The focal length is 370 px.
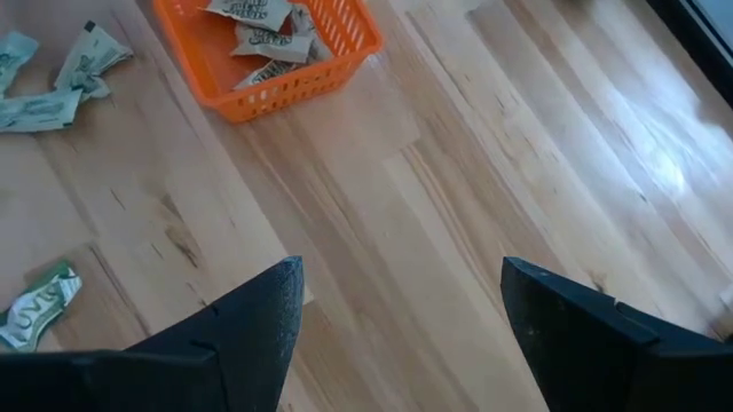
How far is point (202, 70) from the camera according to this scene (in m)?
0.25

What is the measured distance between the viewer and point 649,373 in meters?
0.06

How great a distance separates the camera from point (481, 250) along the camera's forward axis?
0.26 m

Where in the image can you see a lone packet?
[41, 303]

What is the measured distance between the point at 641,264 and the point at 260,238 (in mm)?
285

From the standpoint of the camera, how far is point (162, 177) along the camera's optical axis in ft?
0.77

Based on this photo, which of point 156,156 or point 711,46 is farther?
point 711,46

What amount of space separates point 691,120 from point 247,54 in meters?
0.38

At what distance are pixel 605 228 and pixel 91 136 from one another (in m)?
0.37

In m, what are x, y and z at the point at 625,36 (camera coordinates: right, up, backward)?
(0.235, 0.157, -0.336)

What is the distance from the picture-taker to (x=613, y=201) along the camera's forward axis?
0.29 m

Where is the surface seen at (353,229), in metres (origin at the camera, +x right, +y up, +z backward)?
(-0.011, -0.015, -0.250)

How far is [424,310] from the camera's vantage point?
246mm

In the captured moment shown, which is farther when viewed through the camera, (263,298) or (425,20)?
(425,20)

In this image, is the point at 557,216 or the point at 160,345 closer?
the point at 160,345

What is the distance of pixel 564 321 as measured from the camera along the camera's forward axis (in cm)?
7.7

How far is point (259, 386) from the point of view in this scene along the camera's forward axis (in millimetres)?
75

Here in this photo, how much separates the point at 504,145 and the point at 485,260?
0.300ft
